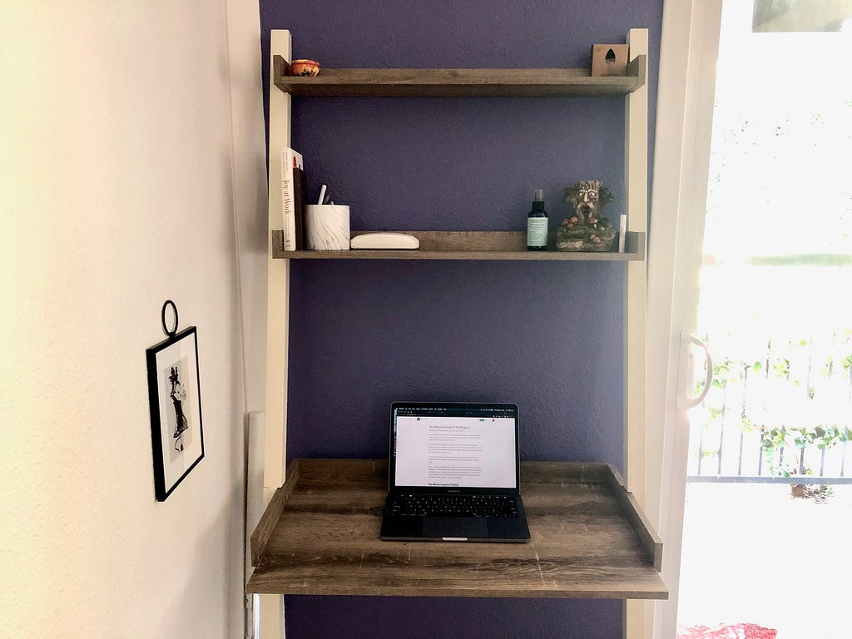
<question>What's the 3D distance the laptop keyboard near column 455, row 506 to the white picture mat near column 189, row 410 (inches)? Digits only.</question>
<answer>24.1</answer>
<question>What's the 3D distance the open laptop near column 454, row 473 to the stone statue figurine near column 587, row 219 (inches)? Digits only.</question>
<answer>24.8</answer>
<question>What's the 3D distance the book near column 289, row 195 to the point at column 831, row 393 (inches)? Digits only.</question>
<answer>51.4</answer>
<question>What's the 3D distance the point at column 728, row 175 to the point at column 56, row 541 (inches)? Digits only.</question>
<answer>59.8</answer>
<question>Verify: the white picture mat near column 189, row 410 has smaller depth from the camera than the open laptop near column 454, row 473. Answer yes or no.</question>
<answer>Yes.</answer>
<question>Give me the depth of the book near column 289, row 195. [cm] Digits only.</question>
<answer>172.8</answer>
